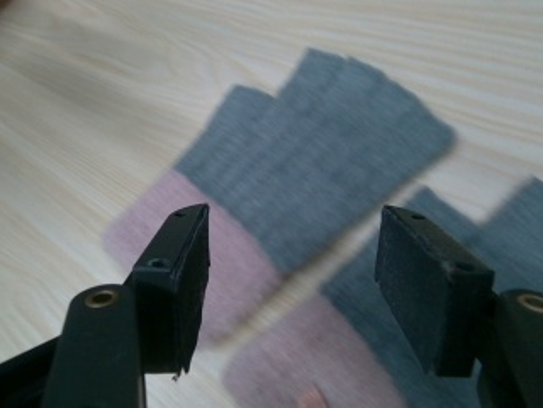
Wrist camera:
Compared with pixel x=216, y=284, is pixel x=268, y=65 farther from the camera?
Answer: yes
In three-dimensional space, how far apart are pixel x=34, y=158 and pixel x=236, y=264? Use centimeters. No need to be exact. Write numbers in words.
Answer: eighteen centimetres
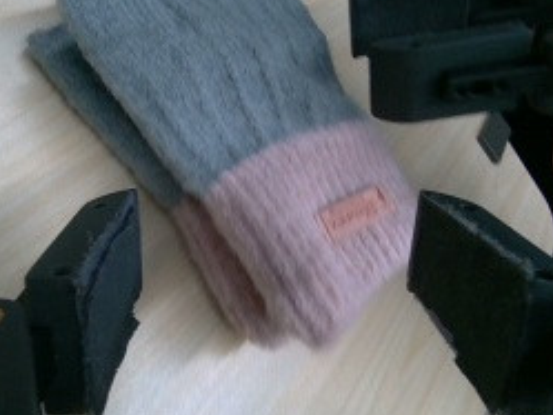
Compared with pixel x=334, y=138, is pixel x=132, y=167 farther from the camera?
Answer: no
In three-dimensional space, how far apart are pixel x=72, y=143 and pixel x=132, y=167? Use centimeters. No need to be exact. Write numbers in words.
Answer: two centimetres
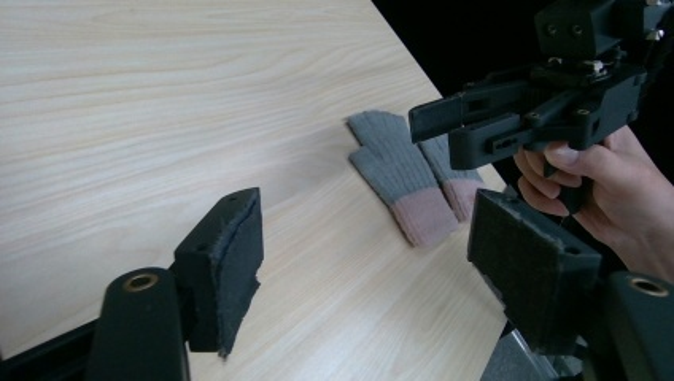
Compared with pixel x=220, y=326, is pixel x=218, y=40 farther from the camera?
Answer: yes
In three-dimensional space, how far apart are pixel x=229, y=286 and pixel x=388, y=121? Use centimeters. No need to be exact. Write numbers in words.
Answer: thirty-five centimetres
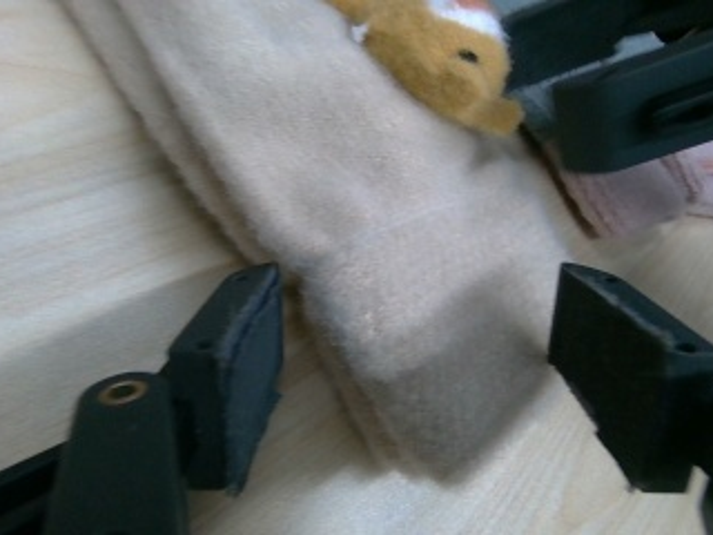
Compared with pixel x=165, y=41, is pixel x=243, y=342 farther from the camera?
Answer: no
In three-dimensional space, how far apart are pixel x=243, y=342 and pixel x=359, y=384? Use centimeters. No need to be exact. Write numbers in words.
Answer: four centimetres
